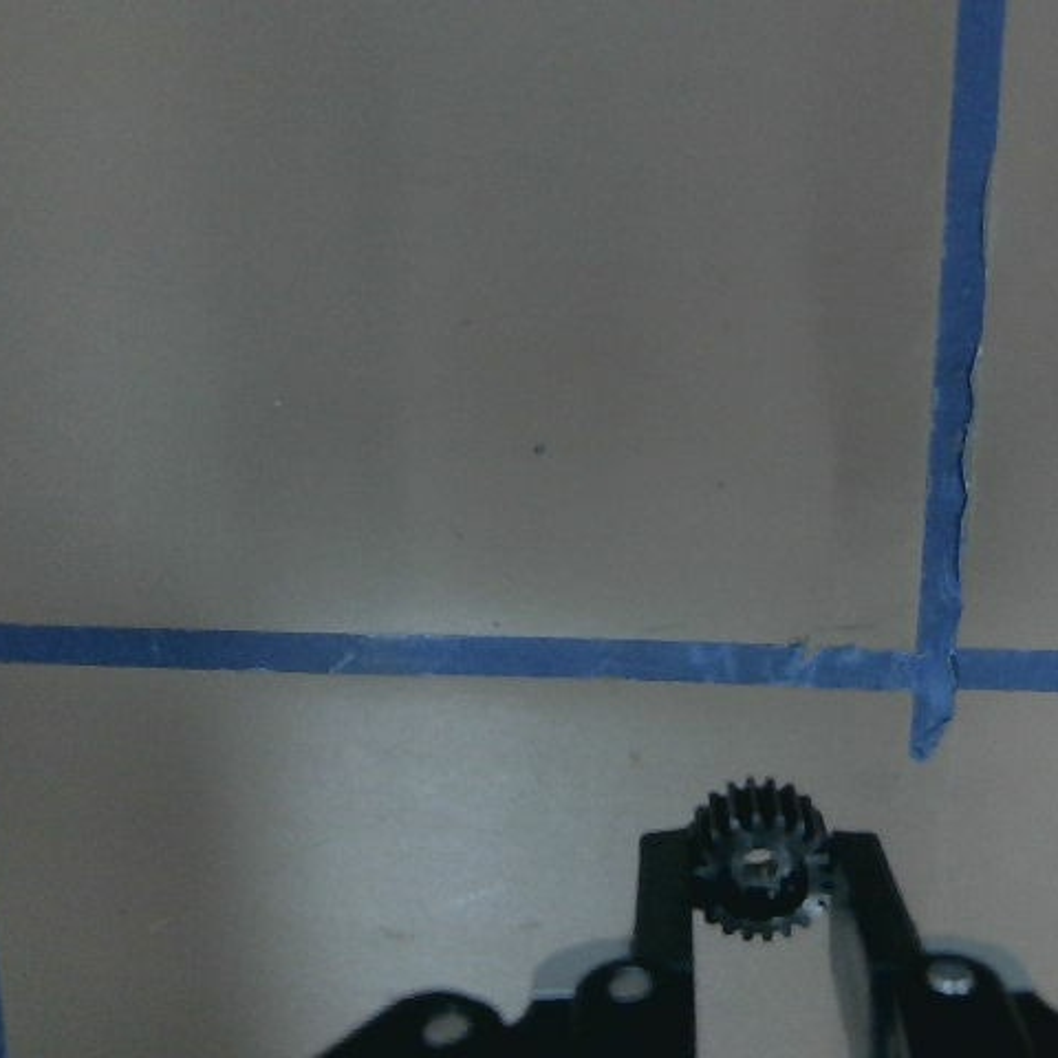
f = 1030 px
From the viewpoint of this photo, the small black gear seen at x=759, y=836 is 0.150 m away.
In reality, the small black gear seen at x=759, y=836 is 0.019 m wide.
